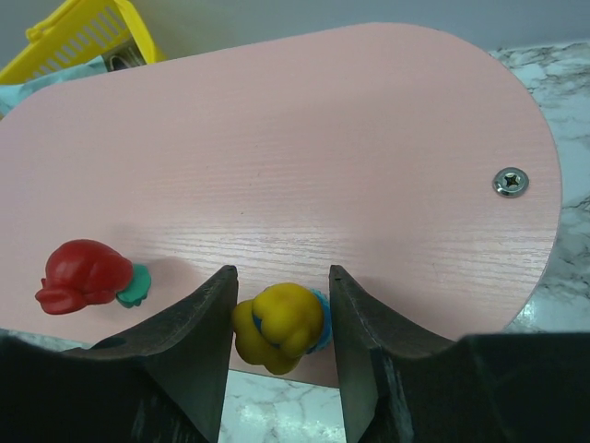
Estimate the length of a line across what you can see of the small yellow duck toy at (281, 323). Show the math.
Physical size ~ 2.5 cm
Edges: (263, 291), (300, 357)
Size in pixels = sqrt((300 - 263)**2 + (357 - 291)**2) = 76 px
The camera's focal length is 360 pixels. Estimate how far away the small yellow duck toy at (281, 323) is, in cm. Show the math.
Distance from the camera = focal length * physical size / size in pixels = 360 * 2.5 / 76 = 11.8 cm
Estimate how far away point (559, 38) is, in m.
0.502
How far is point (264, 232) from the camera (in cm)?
18.2
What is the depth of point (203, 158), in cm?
20.6
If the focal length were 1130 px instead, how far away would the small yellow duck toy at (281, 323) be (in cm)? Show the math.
Distance from the camera = focal length * physical size / size in pixels = 1130 * 2.5 / 76 = 37.2 cm
